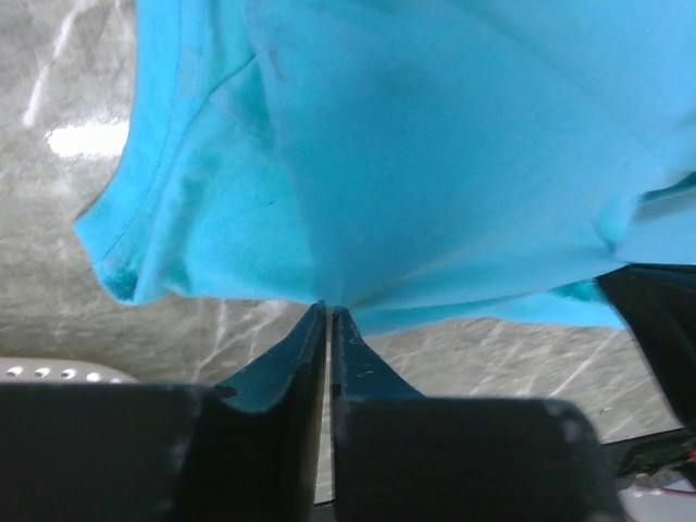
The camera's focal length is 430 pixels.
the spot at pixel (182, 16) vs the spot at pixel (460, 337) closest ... spot at pixel (182, 16)
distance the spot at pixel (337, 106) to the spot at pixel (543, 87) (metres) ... 0.085
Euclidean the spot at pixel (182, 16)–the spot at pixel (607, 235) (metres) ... 0.218
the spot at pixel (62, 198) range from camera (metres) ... 0.172
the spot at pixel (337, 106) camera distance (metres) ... 0.159
